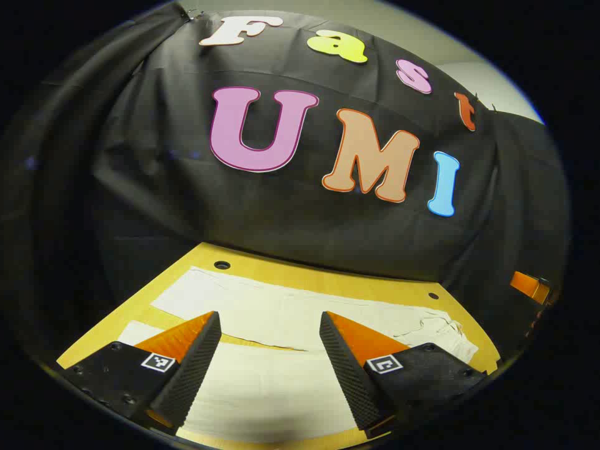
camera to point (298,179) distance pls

49.7 centimetres

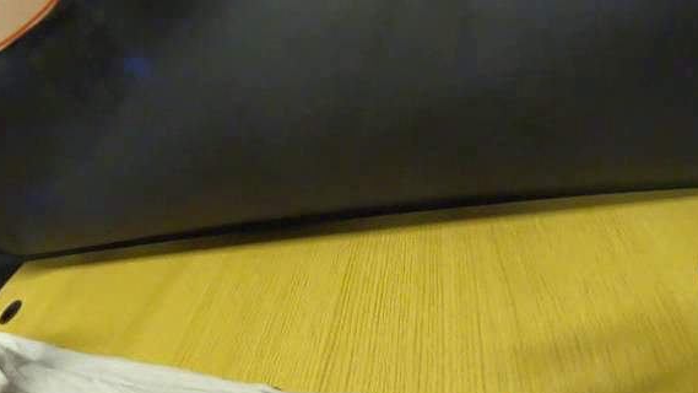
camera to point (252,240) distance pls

37.3 centimetres

